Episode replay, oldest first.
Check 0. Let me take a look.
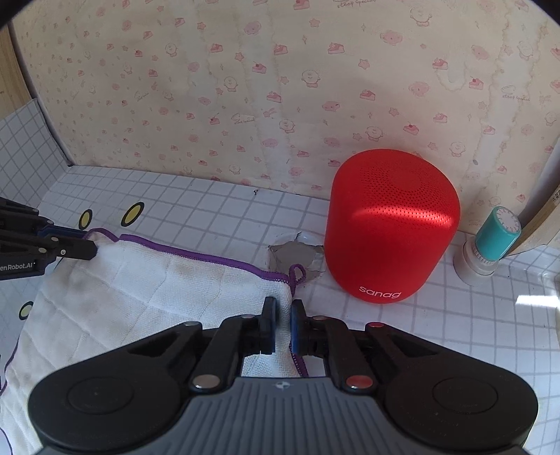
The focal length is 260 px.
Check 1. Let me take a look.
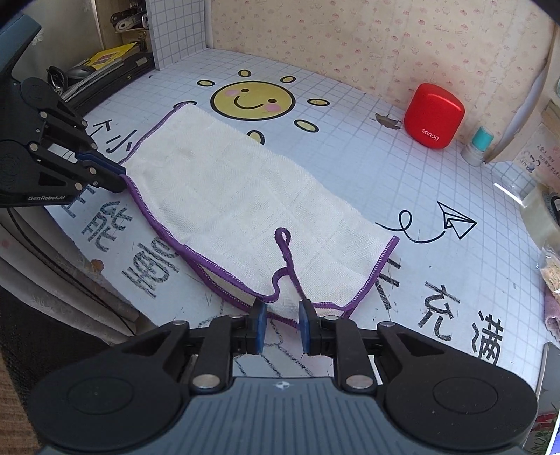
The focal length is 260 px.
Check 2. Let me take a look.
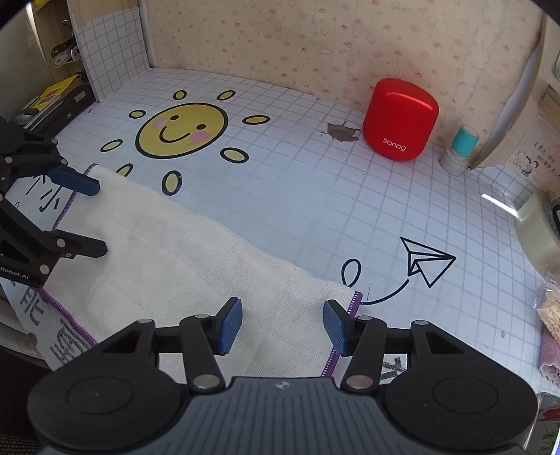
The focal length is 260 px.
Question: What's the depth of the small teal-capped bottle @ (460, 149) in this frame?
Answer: 236 mm

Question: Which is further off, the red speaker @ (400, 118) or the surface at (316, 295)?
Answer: The red speaker @ (400, 118)

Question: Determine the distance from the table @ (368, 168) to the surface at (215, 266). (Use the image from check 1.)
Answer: 194 mm

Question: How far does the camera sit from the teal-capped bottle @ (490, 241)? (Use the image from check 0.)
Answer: 133 mm

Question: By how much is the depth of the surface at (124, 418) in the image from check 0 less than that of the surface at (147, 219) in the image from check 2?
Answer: 160 mm

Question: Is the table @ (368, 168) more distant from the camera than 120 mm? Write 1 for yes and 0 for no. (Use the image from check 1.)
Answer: 1

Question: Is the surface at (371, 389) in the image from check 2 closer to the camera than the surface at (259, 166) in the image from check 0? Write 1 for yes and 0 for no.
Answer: 1

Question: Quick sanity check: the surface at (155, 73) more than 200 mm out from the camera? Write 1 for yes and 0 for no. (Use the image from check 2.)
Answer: 1

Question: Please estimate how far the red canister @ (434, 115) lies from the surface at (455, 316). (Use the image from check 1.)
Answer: 244 mm

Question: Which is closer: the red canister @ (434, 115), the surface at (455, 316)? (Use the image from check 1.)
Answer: The surface at (455, 316)

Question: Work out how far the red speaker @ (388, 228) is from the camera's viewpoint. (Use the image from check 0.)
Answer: 112 mm

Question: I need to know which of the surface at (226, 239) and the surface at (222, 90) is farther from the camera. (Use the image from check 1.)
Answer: The surface at (222, 90)

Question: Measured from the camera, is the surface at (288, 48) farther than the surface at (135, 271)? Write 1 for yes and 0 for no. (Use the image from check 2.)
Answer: 1

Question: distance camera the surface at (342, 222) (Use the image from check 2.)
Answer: 218 mm

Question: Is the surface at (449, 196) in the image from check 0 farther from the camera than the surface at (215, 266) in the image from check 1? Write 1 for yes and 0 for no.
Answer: 0

